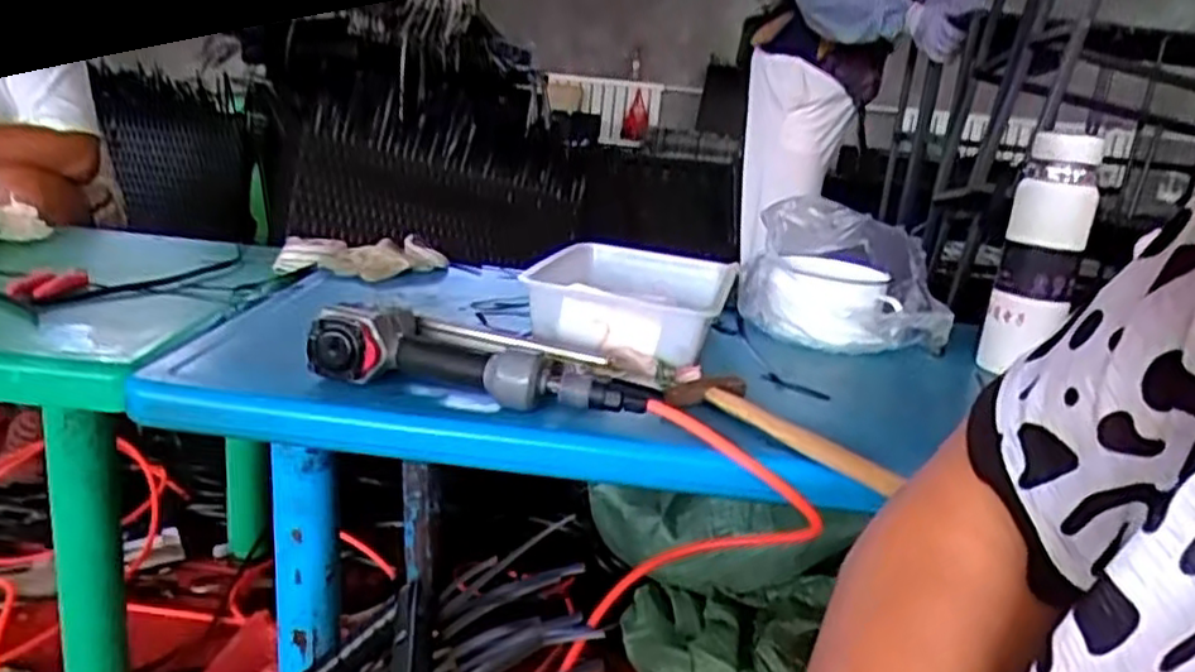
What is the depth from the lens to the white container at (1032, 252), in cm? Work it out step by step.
Opposite edges: (1063, 132), (1005, 369)
Actual size parallel to the image plane ≈ 27.9 cm
Size in pixels = sqrt((1063 - 1005)^2 + (369 - 132)^2) = 244 px
Focal length ≈ 840 px
Distance = focal length * actual size / size in pixels = 840 * 27.9 / 244 = 96.0 cm
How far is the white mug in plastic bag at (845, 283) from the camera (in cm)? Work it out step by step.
Opposite edges: (738, 312), (952, 313)
Actual size parallel to the image plane ≈ 26.4 cm
Size in pixels = sqrt((952 - 738)^2 + (313 - 312)^2) = 214 px
Distance = focal length * actual size / size in pixels = 840 * 26.4 / 214 = 103.6 cm
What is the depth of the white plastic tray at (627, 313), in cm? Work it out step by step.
Opposite edges: (518, 277), (722, 308)
Actual size parallel to the image plane ≈ 23.4 cm
Size in pixels = sqrt((722 - 518)^2 + (308 - 277)^2) = 206 px
Distance = focal length * actual size / size in pixels = 840 * 23.4 / 206 = 95.4 cm
